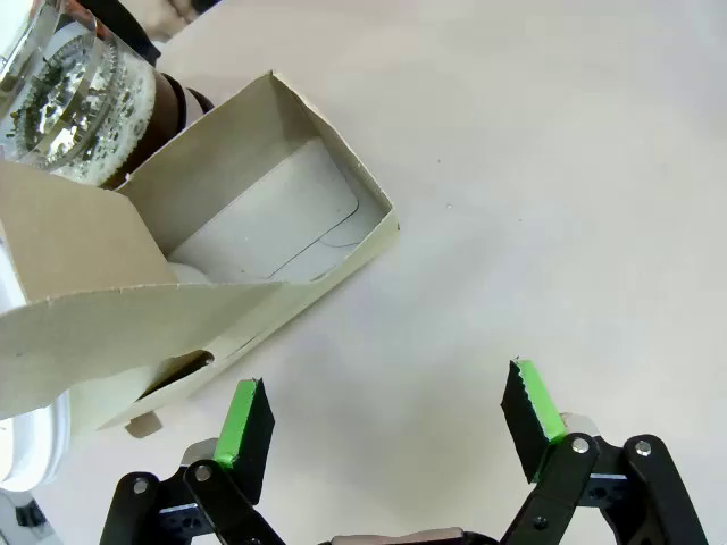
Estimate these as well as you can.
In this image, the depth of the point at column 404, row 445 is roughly 24 cm.
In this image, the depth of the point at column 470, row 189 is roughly 24 cm.
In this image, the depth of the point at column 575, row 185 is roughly 23 cm.
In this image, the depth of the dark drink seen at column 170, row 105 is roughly 20 cm.
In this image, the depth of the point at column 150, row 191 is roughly 20 cm.
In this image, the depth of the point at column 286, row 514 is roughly 24 cm.
